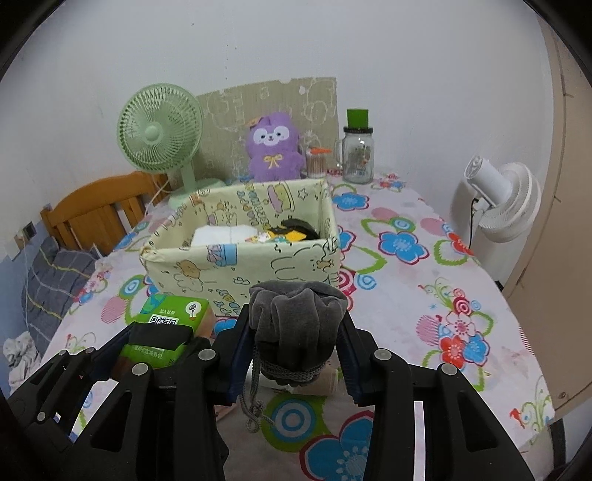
Query: Taking depth into account, what's the distance between point (470, 198) and point (228, 359)?
(a) 95.1 centimetres (b) 59.8 centimetres
Result: a
Query: From the camera, how far is point (470, 198)?
(a) 23.0 centimetres (b) 66.7 centimetres (c) 39.2 centimetres
Result: b
Query: i need the depth for point (151, 375)
(a) 6.0 centimetres (b) 10.9 centimetres
Result: a
Query: Tell me the distance between point (151, 375) and point (138, 142).
(a) 25.9 centimetres (b) 101.2 centimetres (c) 51.2 centimetres (d) 13.1 centimetres
Result: c
